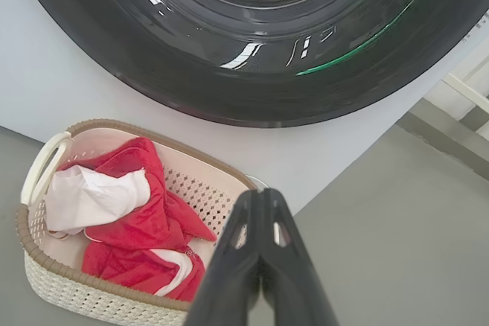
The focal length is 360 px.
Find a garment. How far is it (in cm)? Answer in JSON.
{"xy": [161, 225], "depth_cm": 48.1}
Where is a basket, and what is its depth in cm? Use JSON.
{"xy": [202, 179], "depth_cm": 57.9}
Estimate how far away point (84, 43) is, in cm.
39.9
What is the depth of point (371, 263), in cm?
86.1
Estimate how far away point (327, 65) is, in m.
0.41
